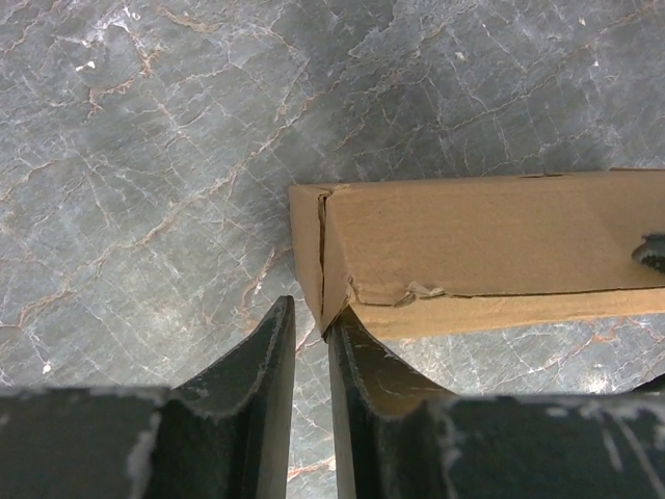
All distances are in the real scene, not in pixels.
how far the spot at pixel 344,138 from the spot at pixel 582,33
Round it. 0.15 meters
What depth would a depth sensor at the camera report for the spot at pixel 303,309? Round it. 0.24 meters
So how far away from us is the spot at pixel 484,390 in this picture? Round it. 0.26 meters
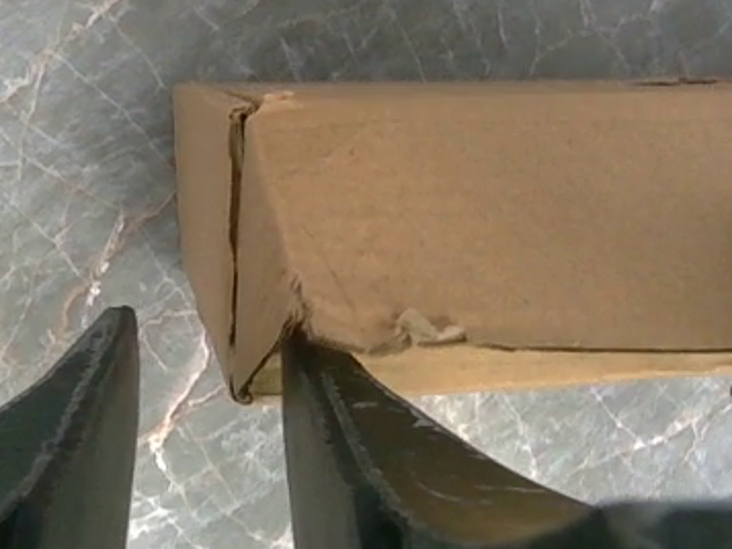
how far the spot at pixel 497,29 from the spot at pixel 324,228
Round it. 0.14 meters
What depth would a depth sensor at the camera report for the spot at pixel 497,29? Round it. 0.25 meters
So how far away from us is the spot at pixel 431,326 in this picture? Round it. 0.12 meters
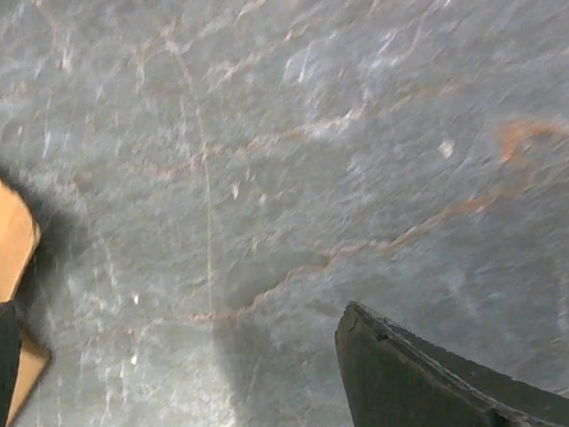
how far the spot at pixel 423,324 from the spot at pixel 359,37
Round it. 0.10 meters
What depth would a depth sensor at the camera report for the spot at pixel 422,312? Round it. 0.18 meters
So how far away from us is the spot at pixel 359,37 in this picture? Round it. 0.21 meters
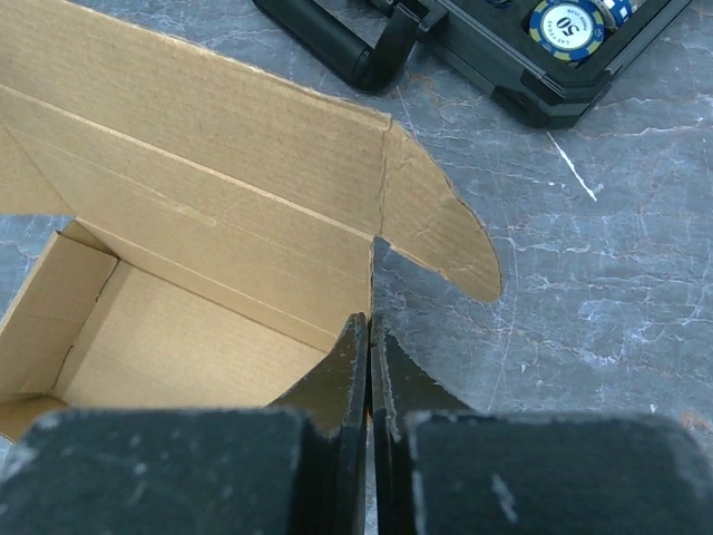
how far the spot at pixel 19,162 from the spot at pixel 315,108
Round it. 0.17 meters
What depth would a depth sensor at the camera report for the spot at pixel 194,382? Round it. 0.28 meters
So how far away from us is the spot at pixel 19,162 in this picture? Round it. 0.21 meters
